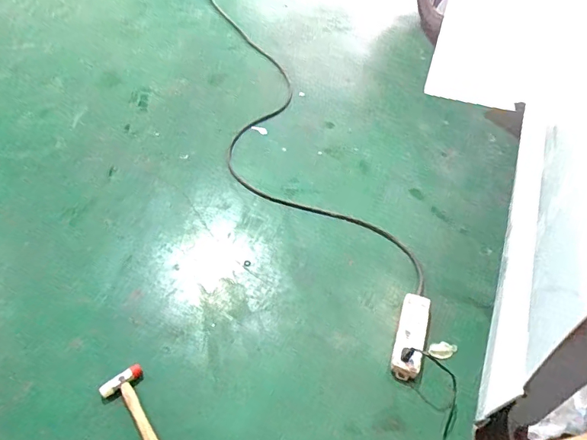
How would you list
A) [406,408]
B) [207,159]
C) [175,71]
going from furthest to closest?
1. [175,71]
2. [207,159]
3. [406,408]

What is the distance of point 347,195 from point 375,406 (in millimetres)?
530

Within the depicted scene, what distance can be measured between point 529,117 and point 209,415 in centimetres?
77.8

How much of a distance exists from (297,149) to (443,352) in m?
0.655

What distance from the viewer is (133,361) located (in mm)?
789

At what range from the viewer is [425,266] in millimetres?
998

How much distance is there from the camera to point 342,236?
1051 mm

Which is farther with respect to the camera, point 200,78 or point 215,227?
point 200,78

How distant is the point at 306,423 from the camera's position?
2.474ft

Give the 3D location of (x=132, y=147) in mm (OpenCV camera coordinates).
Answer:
(-446, -202, 1175)

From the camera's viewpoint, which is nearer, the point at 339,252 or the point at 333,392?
the point at 333,392

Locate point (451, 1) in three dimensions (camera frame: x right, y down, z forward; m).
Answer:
(0.279, -0.385, 0.749)

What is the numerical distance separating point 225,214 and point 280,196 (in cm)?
15.4

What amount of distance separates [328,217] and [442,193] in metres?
0.325

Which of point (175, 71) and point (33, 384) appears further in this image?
point (175, 71)

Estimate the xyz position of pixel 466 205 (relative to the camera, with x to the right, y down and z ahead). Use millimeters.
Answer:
(461, -40, 1129)

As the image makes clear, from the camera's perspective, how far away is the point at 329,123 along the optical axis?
1.265 meters

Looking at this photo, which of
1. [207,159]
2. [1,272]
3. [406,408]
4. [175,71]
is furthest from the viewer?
[175,71]

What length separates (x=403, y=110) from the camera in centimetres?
135.5

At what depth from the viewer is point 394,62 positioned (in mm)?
1587

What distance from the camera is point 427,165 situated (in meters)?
1.208

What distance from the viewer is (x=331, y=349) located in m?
0.853

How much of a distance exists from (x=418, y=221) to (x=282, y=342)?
48.2 centimetres
